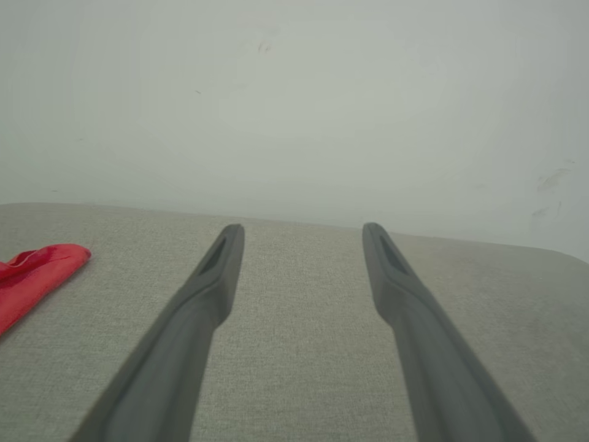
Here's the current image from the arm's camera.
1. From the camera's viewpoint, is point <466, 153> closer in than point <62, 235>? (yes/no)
no
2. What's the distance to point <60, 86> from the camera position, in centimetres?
About 51.5 cm from the camera.
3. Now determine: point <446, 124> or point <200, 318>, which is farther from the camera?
Point <446, 124> is deeper.
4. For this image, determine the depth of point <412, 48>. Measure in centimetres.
It's about 52.8 cm away.
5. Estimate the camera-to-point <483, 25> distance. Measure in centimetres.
About 51.7 cm.
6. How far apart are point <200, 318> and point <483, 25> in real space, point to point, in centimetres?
Close to 70.0 cm.
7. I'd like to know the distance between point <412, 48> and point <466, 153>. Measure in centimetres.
About 26.1 cm.
